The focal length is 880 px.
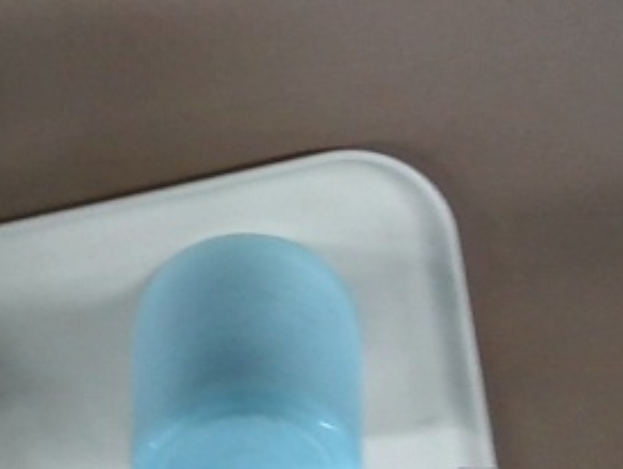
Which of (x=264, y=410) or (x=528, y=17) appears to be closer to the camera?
(x=264, y=410)

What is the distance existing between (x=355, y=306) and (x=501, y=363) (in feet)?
0.181

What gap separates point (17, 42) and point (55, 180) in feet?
0.147

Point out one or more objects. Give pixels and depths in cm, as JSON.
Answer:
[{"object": "cream tray", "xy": [1, 285], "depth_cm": 28.1}, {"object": "light blue cup", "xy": [251, 406], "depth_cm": 20.3}]

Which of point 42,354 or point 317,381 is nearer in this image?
point 317,381

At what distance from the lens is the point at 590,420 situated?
31.7 cm

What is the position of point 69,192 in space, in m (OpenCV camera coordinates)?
(-0.077, -0.013, 0.275)

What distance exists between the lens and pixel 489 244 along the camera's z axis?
0.962ft

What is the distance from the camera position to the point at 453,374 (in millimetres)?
304

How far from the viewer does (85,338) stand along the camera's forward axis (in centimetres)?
28.9

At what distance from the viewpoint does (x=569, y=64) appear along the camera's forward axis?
277 mm

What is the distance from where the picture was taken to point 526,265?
297 millimetres

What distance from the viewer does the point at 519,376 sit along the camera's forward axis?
12.19 inches

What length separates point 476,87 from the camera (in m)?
0.276

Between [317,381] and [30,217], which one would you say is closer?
[317,381]

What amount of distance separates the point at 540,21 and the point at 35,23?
154mm

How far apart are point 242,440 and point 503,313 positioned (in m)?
0.129

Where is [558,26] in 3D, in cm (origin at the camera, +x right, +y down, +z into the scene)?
(7.6, -6.4, 27.2)
